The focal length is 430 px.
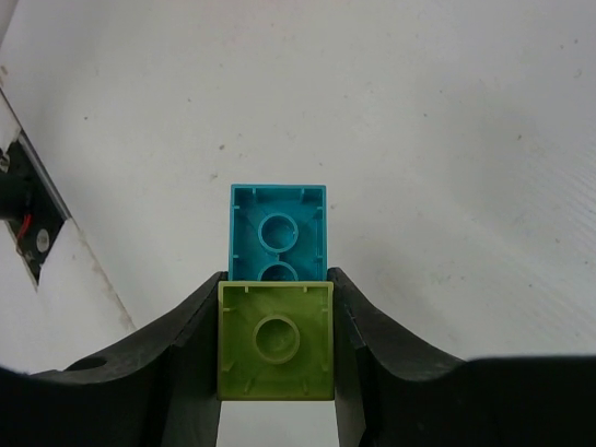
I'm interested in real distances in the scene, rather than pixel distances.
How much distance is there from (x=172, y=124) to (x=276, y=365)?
0.36 metres

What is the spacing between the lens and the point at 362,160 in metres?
0.31

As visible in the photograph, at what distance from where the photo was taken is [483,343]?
10.16 inches

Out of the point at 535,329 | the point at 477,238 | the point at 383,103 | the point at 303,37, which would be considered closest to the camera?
the point at 535,329

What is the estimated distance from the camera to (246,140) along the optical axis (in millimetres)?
374

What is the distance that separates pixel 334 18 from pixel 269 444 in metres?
0.34

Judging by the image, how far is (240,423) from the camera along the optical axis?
0.36 metres

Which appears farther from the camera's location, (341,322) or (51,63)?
(51,63)

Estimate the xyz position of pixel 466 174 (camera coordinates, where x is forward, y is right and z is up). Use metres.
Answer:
(0.270, 0.105, 0.031)

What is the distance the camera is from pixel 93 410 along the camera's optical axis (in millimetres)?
50

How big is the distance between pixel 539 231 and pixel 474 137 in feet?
0.23

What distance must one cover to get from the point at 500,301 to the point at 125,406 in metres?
0.24

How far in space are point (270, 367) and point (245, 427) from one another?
270mm

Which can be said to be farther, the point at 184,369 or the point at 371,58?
the point at 371,58

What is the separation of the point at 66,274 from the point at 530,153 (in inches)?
20.05

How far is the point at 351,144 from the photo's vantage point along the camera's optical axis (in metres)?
0.32

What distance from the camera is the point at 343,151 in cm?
32.0

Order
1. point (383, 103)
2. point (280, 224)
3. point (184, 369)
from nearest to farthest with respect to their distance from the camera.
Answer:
point (184, 369), point (280, 224), point (383, 103)

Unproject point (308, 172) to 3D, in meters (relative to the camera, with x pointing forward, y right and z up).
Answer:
(0.336, 0.008, 0.040)

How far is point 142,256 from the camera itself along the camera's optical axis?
444 mm

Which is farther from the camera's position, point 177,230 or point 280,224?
point 177,230

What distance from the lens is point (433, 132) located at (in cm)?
28.3

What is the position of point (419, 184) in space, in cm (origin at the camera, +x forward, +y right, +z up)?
(28.7, 8.0, 2.6)
